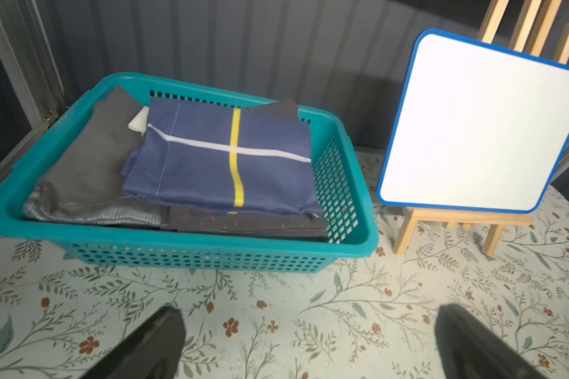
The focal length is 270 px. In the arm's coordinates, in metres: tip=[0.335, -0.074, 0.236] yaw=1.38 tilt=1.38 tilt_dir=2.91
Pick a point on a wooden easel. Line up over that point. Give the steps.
Wooden easel: pixel (532, 4)
Spot straight below the gripper: below the picture
Offset right in the picture ≈ 0.260 m
Offset up in the picture ≈ 0.327 m
Picture right, in the arm's axes = (cos(yaw), sin(yaw)) = (cos(1.38), sin(1.38)) = (0.190, 0.982)
Picture up, in the arm's axes = (-sin(yaw), cos(yaw)) = (-0.982, 0.190)
Move = offset right × picture right + offset up × picture up = 0.260 × (0.190, 0.982) + 0.327 × (-0.982, 0.190) = (-0.272, 0.317) m
Goal = tip + move = (0.335, -0.074) + (-0.272, 0.317) = (0.063, 0.243) m
Distance to move = √((-0.272)² + 0.317²) = 0.418 m
Already lined up (within 0.02 m)? 0.418 ≥ 0.02, so no
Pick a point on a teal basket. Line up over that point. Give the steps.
Teal basket: pixel (172, 239)
Spot straight below the gripper: below the picture
Offset right in the picture ≈ -0.093 m
Offset up in the picture ≈ 0.099 m
Picture right, in the arm's axes = (cos(yaw), sin(yaw)) = (cos(1.38), sin(1.38)) = (0.190, 0.982)
Picture up, in the arm's axes = (-sin(yaw), cos(yaw)) = (-0.982, 0.190)
Move = offset right × picture right + offset up × picture up = -0.093 × (0.190, 0.982) + 0.099 × (-0.982, 0.190) = (-0.115, -0.073) m
Goal = tip + move = (0.335, -0.074) + (-0.115, -0.073) = (0.220, -0.147) m
Distance to move = √((-0.115)² + (-0.073)²) = 0.136 m
Already lined up (within 0.02 m)? 0.136 ≥ 0.02, so no
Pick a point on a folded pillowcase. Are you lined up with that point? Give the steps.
Folded pillowcase: pixel (222, 159)
Spot straight below the gripper: below the picture
Offset right in the picture ≈ -0.077 m
Offset up in the picture ≈ 0.211 m
Picture right, in the arm's axes = (cos(yaw), sin(yaw)) = (cos(1.38), sin(1.38)) = (0.190, 0.982)
Picture up, in the arm's axes = (-sin(yaw), cos(yaw)) = (-0.982, 0.190)
Move = offset right × picture right + offset up × picture up = -0.077 × (0.190, 0.982) + 0.211 × (-0.982, 0.190) = (-0.222, -0.036) m
Goal = tip + move = (0.335, -0.074) + (-0.222, -0.036) = (0.113, -0.110) m
Distance to move = √((-0.222)² + (-0.036)²) = 0.225 m
Lined up (within 0.02 m)? 0.225 ≥ 0.02, so no
